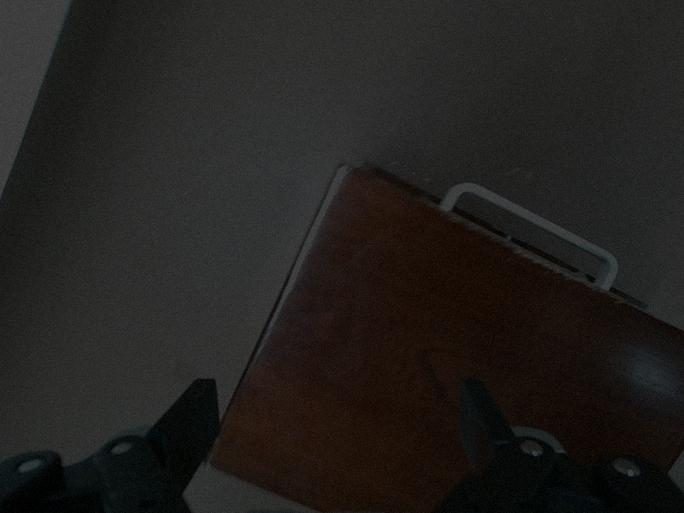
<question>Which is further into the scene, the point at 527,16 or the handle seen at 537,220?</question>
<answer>The point at 527,16.</answer>
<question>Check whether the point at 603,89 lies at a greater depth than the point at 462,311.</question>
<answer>Yes.</answer>
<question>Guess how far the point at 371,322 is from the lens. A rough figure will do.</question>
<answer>305 mm.</answer>
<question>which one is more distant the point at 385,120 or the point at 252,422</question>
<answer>The point at 385,120.</answer>
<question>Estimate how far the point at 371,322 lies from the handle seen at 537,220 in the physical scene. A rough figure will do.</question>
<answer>170 mm.</answer>
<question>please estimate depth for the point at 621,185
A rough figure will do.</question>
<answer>494 mm.</answer>
